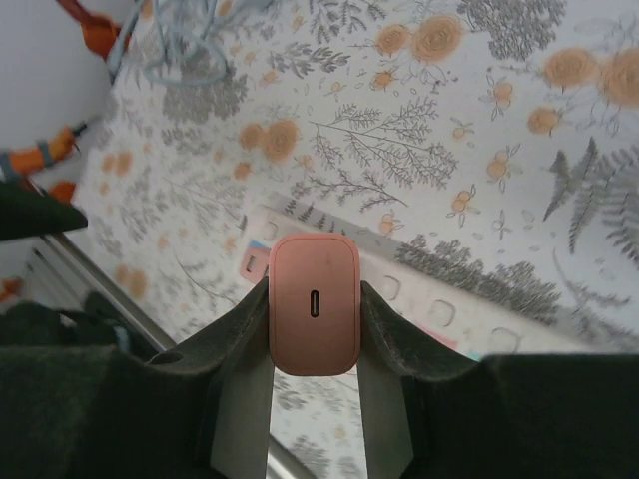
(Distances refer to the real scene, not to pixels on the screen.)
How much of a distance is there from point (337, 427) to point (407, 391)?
0.972 feet

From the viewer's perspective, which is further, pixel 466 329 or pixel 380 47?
pixel 380 47

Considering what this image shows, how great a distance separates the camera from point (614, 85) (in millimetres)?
257

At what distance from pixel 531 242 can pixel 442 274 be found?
65mm

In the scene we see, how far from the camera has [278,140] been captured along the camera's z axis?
0.407m

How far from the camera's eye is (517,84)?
11.40 inches

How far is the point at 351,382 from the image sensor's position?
32.6cm

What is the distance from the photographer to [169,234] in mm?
481

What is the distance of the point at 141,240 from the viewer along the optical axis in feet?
1.675

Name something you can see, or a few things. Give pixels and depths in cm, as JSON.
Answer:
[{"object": "pink plug", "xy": [315, 304], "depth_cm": 11.8}]

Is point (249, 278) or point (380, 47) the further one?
point (380, 47)

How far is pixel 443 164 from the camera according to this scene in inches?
12.24

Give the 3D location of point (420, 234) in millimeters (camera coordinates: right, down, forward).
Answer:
(79, -3, 313)

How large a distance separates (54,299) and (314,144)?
50.7 cm

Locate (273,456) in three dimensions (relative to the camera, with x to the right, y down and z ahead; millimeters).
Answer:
(-45, 201, 359)

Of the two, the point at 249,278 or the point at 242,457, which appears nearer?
the point at 242,457

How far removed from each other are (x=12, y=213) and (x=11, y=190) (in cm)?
1.5

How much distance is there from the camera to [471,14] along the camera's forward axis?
31.6cm
